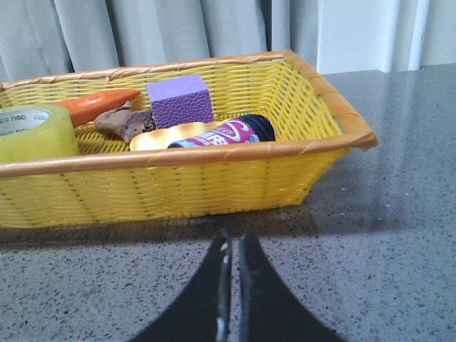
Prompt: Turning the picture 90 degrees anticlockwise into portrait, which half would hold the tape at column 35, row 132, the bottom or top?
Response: Bottom

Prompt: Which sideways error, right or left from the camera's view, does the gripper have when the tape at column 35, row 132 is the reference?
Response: Right

